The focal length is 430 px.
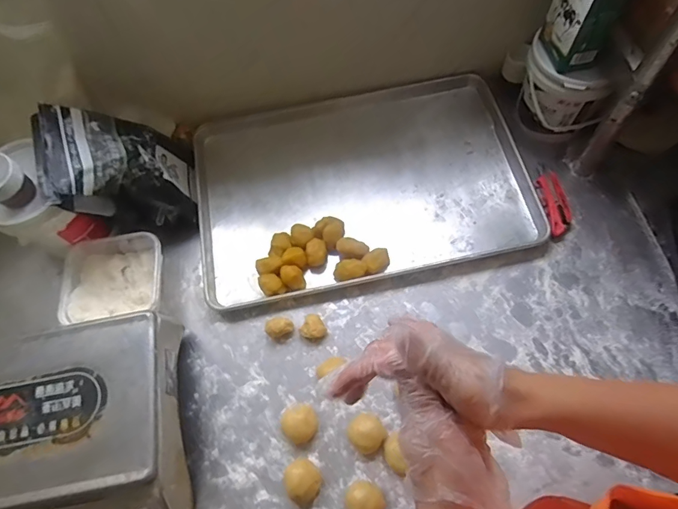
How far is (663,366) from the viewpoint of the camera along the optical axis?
66.0cm

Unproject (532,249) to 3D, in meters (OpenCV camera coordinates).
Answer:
(0.346, -0.009, 0.765)

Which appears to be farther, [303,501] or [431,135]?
[431,135]

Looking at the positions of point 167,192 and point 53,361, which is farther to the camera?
point 167,192

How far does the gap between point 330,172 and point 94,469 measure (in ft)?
2.010

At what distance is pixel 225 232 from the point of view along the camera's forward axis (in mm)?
832

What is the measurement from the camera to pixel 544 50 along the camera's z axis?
2.420 feet

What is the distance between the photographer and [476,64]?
0.917 meters

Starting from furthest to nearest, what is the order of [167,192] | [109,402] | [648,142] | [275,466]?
[648,142] > [167,192] > [275,466] > [109,402]

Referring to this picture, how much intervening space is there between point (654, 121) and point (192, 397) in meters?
0.974

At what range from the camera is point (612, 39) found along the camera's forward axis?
65.5 cm

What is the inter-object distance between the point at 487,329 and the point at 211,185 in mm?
576

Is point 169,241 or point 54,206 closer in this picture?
point 54,206

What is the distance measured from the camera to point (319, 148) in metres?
0.883

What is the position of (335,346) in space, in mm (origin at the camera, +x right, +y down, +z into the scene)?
(-6, 152, 716)

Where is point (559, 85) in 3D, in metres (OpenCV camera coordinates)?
(0.373, -0.285, 0.732)

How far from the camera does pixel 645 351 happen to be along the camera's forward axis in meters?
0.673

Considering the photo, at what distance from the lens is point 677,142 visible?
0.828m

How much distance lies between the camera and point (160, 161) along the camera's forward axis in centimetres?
80.4

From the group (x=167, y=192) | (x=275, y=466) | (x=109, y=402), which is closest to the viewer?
(x=109, y=402)

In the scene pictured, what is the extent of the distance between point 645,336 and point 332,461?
1.754 feet

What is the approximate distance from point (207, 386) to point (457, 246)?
0.494 metres

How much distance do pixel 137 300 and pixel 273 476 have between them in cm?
36.8
